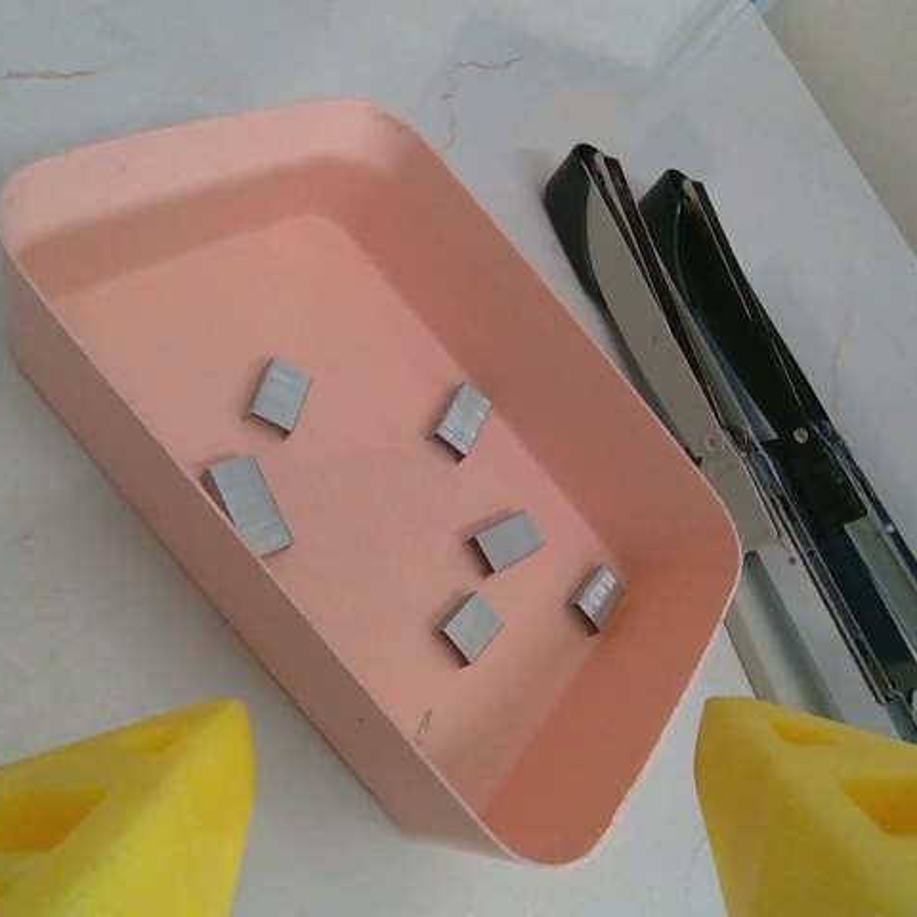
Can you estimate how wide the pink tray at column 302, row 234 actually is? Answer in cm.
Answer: 18.1 cm.
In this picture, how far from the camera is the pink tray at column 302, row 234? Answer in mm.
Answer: 238 mm.
